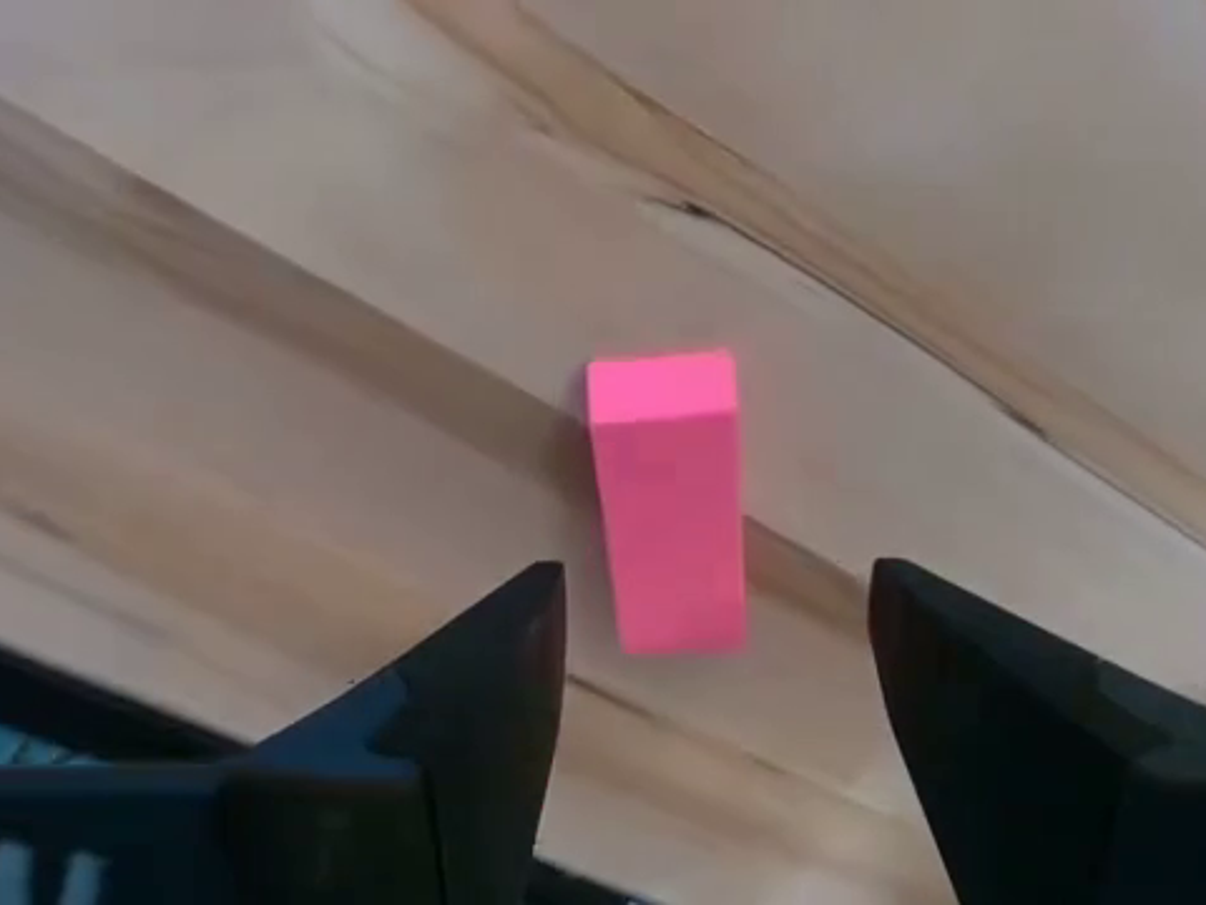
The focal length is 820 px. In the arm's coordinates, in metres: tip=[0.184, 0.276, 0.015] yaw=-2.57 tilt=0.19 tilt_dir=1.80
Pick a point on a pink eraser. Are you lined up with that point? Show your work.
Pink eraser: pixel (667, 499)
Going straight down, the gripper lands at: (728, 530)
Offset right in the picture ≈ -0.010 m
Offset up in the picture ≈ 0.005 m
Picture right, in the arm's axes = (cos(yaw), sin(yaw)) = (cos(-2.57), sin(-2.57)) = (-0.841, -0.541)
Picture up, in the arm's axes = (-sin(yaw), cos(yaw)) = (0.541, -0.841)
Move = offset right × picture right + offset up × picture up = -0.010 × (-0.841, -0.541) + 0.005 × (0.541, -0.841) = (0.011, 0.001) m
Goal = tip + move = (0.184, 0.276) + (0.011, 0.001) = (0.195, 0.277) m
Distance to move = √(0.011² + 0.001²) = 0.011 m
Lined up (within 0.02 m)? 0.011 < 0.02, so yes
